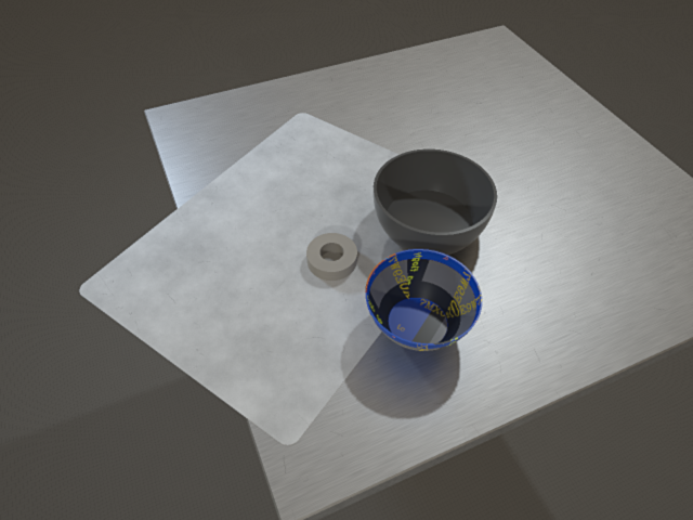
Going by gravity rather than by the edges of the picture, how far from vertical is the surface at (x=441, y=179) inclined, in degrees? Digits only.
21
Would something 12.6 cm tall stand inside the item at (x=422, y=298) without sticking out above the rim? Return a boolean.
False
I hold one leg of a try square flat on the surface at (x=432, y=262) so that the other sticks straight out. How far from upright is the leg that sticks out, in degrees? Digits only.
71
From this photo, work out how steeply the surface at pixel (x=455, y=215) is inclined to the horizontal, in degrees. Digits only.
0
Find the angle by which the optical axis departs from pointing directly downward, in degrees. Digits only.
39
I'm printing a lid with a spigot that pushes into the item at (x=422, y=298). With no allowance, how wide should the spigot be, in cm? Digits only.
13.0
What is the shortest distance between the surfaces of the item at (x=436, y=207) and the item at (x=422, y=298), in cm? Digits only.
2.4
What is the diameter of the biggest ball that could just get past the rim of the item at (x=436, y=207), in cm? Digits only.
15.6
